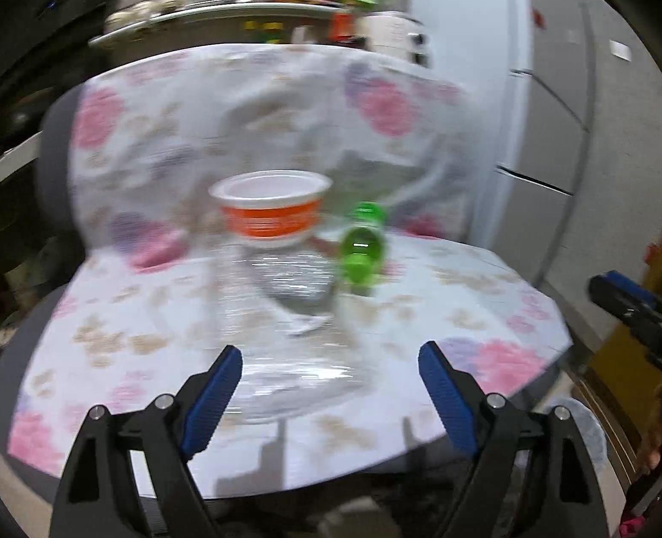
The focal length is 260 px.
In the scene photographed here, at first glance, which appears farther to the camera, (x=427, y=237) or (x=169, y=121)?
(x=427, y=237)

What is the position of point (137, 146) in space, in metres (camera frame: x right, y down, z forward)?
(-0.283, -0.186, 0.276)

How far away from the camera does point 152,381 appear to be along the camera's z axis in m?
0.175

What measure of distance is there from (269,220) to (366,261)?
0.119m

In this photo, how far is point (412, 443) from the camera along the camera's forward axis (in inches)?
6.25

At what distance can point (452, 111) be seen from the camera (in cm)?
41.0

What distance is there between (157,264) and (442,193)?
20.80 inches

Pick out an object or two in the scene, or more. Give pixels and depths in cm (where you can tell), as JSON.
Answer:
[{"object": "clear crumpled plastic bottle", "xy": [288, 317]}, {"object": "white bin liner", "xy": [586, 424]}, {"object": "floral cloth", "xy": [160, 292], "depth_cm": 28.7}, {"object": "green plastic bottle", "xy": [365, 245], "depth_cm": 31.5}, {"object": "orange-and-white cup", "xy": [272, 209], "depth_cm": 27.6}]

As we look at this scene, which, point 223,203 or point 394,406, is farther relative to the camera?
point 223,203

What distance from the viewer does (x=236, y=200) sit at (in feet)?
0.869

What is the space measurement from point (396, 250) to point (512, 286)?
20.6cm

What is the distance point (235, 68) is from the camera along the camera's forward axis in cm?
28.6

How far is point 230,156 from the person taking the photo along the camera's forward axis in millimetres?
335

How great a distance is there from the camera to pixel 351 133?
38.7 cm

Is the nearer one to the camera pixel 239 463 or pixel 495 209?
pixel 239 463

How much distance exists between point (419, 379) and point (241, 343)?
0.163m

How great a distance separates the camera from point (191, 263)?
13.86 inches

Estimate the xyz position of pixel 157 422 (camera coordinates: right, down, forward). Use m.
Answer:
(-0.052, 0.045, 0.055)
